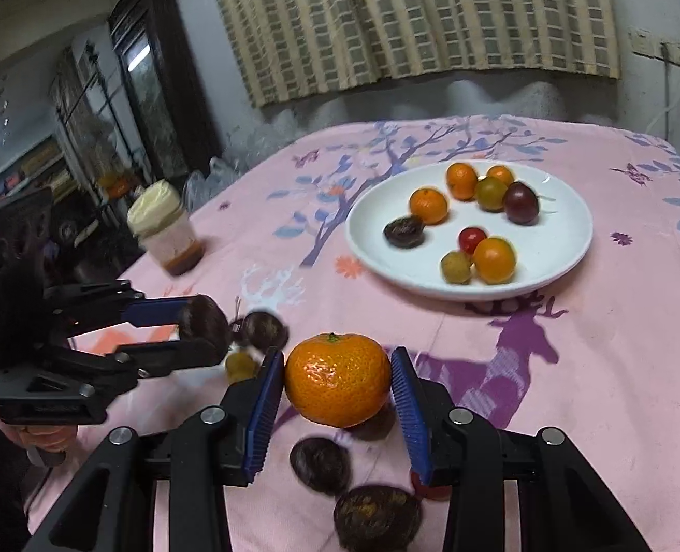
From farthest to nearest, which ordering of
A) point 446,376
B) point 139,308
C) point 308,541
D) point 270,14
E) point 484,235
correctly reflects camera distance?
point 270,14 > point 484,235 > point 446,376 > point 139,308 > point 308,541

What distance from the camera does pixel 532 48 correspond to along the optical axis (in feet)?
2.10

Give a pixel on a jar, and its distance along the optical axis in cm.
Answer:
(164, 230), 37.7 cm

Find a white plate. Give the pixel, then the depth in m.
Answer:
(564,212), 0.271 m

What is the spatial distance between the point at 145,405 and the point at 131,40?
193.6 cm

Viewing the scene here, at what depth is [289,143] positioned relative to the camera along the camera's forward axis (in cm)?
136.4

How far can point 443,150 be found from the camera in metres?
0.48

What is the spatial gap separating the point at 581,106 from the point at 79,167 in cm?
418.5

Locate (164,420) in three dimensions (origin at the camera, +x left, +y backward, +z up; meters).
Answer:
(0.154, -0.229, -0.127)

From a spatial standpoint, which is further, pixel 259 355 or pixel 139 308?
pixel 259 355

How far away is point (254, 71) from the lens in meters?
1.14

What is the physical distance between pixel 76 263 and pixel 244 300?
12.952ft

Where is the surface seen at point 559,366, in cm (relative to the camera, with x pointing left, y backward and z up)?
(-14.9, -17.4, -6.2)

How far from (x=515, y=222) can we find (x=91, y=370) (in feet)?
1.22

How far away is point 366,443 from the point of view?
181mm

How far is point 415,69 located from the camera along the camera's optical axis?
31.45 inches

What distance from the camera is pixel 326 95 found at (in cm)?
113.7

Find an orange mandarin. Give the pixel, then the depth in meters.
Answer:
(337,378), 0.106 meters

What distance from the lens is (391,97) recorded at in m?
1.03

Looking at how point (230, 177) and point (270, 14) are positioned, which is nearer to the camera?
point (270, 14)
